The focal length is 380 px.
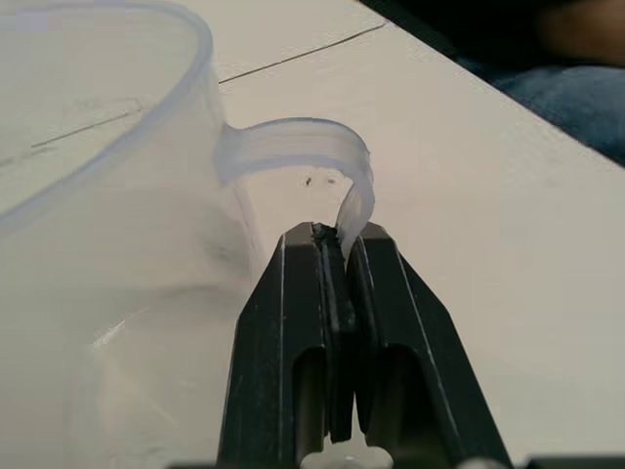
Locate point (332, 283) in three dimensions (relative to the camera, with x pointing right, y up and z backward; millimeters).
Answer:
(3, -9, -67)

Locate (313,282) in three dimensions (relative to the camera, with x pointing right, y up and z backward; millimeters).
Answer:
(0, -9, -65)

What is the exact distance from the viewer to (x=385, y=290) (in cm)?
6.4

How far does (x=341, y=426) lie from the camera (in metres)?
0.067

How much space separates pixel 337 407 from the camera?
0.214 feet

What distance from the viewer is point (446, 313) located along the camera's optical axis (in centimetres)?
6.4

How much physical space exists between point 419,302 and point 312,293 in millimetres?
18

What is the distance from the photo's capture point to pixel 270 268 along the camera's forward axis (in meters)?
0.069

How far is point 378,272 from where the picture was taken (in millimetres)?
67

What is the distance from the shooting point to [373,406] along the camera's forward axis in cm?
6.3

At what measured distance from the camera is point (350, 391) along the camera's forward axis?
65 millimetres

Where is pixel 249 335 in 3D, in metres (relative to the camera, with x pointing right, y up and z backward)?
(-0.010, -0.017, -0.061)

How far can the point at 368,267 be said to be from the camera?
67 millimetres
